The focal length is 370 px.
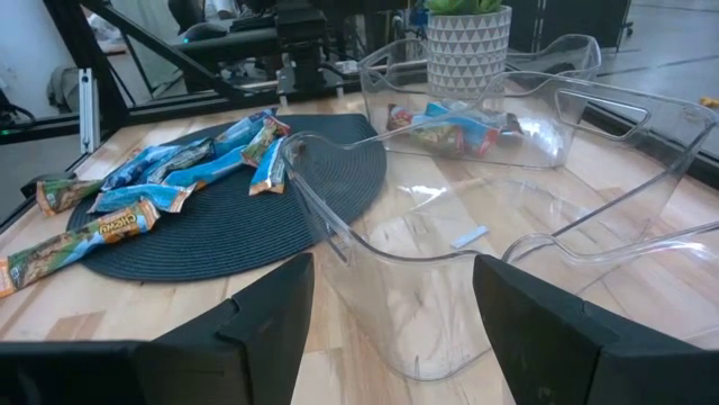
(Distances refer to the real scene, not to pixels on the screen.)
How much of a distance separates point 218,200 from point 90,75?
16.33 inches

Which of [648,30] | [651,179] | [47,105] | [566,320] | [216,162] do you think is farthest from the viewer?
[648,30]

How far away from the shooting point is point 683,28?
4143 millimetres

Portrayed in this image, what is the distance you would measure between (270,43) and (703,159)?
1033 millimetres

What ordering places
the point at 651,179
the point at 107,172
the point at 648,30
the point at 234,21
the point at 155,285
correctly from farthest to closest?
the point at 648,30 > the point at 234,21 > the point at 107,172 > the point at 651,179 > the point at 155,285

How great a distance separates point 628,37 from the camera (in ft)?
13.58

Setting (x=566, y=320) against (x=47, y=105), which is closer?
(x=566, y=320)

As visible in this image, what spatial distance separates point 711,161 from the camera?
347 mm

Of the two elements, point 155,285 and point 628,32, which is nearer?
point 155,285

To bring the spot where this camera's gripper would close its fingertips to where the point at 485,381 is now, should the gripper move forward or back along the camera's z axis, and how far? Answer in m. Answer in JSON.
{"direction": "forward", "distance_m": 0.103}

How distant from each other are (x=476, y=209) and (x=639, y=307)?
0.481ft

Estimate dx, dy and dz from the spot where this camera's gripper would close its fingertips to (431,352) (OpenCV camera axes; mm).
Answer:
(35, 76, 122)

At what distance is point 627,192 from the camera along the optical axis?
349mm

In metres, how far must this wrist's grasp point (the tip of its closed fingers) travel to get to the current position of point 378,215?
0.25

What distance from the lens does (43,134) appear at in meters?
0.66

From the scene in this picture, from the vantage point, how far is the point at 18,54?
2.64 metres

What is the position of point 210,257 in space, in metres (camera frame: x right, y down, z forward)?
(-0.136, 0.048, 0.329)

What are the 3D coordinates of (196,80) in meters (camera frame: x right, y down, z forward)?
(-0.304, -0.228, 0.667)

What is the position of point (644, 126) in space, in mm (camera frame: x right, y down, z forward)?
(332, -90, 420)

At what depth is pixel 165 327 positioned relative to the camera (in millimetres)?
271

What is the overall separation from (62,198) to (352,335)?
39.9 centimetres

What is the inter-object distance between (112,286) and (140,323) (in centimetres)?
6.4

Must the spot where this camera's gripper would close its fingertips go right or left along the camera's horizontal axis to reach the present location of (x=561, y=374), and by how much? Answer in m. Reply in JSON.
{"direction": "right", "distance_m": 0.027}

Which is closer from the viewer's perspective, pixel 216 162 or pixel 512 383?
pixel 512 383

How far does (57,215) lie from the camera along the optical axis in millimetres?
421

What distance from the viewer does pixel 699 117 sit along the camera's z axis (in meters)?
0.40

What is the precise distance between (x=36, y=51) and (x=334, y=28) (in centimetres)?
332.5
